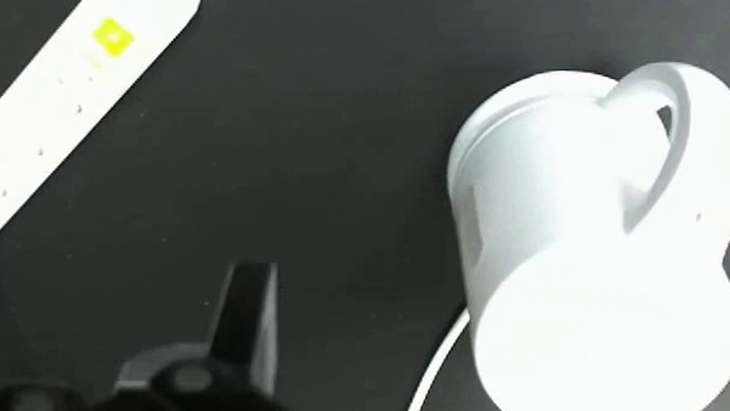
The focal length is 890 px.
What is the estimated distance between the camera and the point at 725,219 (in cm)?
38.6

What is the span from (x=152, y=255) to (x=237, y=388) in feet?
1.71

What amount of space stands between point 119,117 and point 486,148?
23.3cm

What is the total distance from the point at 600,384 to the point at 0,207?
1.265 ft

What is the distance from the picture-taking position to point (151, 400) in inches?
4.47

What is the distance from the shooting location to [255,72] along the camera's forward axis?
545 millimetres

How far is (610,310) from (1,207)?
15.21 inches

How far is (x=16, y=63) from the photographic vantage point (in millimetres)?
547

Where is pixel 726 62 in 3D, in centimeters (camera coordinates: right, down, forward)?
(21.4, -8.5, 53.1)

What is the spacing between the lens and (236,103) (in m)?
0.56

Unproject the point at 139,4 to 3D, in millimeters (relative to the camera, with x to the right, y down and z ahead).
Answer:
(-125, -111, 489)

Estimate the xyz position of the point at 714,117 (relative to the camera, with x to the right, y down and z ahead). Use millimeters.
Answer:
(153, -39, 394)

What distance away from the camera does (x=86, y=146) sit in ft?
1.89

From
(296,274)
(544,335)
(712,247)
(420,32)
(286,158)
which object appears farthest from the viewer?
(296,274)

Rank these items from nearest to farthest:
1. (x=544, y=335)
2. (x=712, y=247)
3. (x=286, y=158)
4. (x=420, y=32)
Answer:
(x=712, y=247), (x=544, y=335), (x=420, y=32), (x=286, y=158)

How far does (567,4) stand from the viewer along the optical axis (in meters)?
0.52

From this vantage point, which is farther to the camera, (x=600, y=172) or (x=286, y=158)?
(x=286, y=158)

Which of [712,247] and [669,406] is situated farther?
[669,406]

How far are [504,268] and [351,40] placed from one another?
0.19 meters

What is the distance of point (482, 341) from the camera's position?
1.385 ft

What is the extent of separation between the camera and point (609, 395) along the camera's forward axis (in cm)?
42.9

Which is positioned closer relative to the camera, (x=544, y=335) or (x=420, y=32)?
(x=544, y=335)

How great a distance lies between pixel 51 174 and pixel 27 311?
12.3 centimetres
